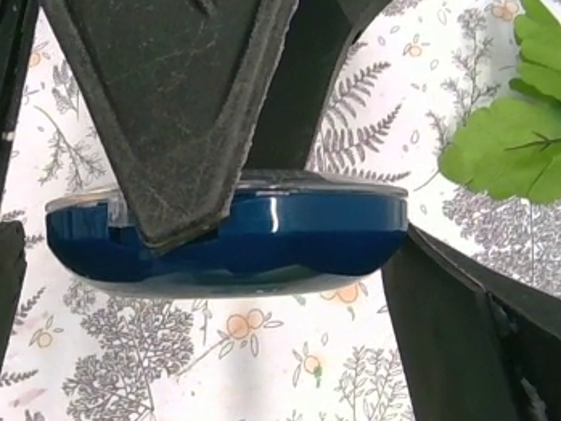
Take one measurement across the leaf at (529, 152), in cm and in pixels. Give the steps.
Physical span ≈ 5.4 cm
Opposite edges: (514, 195), (547, 103)
Apparent span = √((547 − 514)² + (195 − 103)²) = 98 px
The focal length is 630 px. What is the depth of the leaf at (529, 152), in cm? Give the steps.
Distance = focal length × physical span / apparent span = 630 × 5.4 / 98 = 34.7 cm
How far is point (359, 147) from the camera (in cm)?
36.6
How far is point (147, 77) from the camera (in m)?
0.096
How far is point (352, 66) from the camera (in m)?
0.387
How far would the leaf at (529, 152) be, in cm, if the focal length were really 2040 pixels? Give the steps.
Distance = focal length × physical span / apparent span = 2040 × 5.4 / 98 = 112.4 cm
